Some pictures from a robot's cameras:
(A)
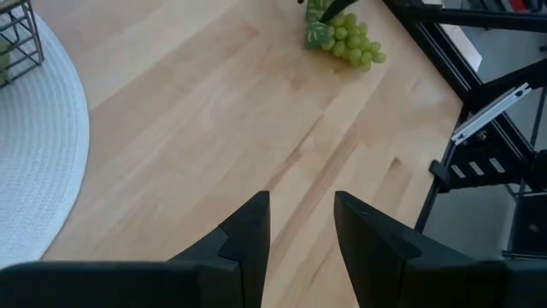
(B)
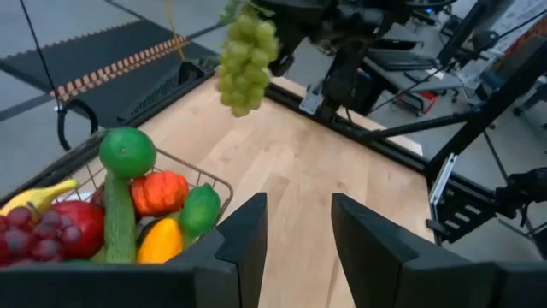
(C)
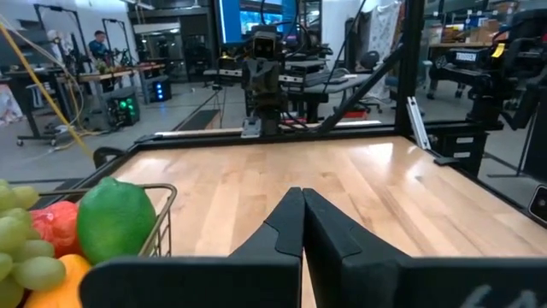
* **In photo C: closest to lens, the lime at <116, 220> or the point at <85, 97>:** The lime at <116, 220>.
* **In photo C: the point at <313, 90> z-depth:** 121.3 cm.
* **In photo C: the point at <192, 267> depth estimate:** 3.5 cm.
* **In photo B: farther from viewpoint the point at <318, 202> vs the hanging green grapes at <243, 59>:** The point at <318, 202>.
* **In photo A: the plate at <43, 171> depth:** 23.8 cm.
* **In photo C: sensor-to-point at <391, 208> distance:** 42.7 cm.
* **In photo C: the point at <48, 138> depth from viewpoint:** 386.6 cm.
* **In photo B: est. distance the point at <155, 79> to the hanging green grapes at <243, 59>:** 213.3 cm.
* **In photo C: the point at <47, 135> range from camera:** 390.5 cm.
